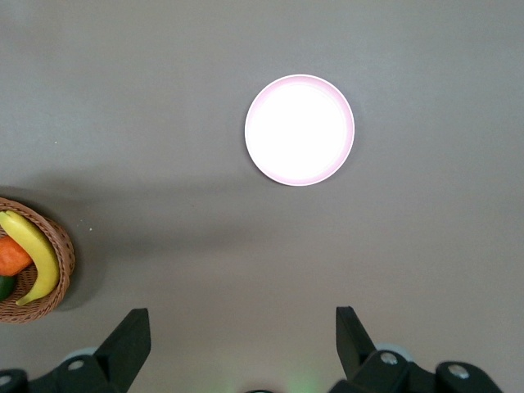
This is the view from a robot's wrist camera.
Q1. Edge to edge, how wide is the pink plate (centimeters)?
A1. About 19.6 cm.

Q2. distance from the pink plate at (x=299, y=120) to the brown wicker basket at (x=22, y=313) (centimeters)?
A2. About 64.6 cm.

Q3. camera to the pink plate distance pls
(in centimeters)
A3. About 57.8 cm.

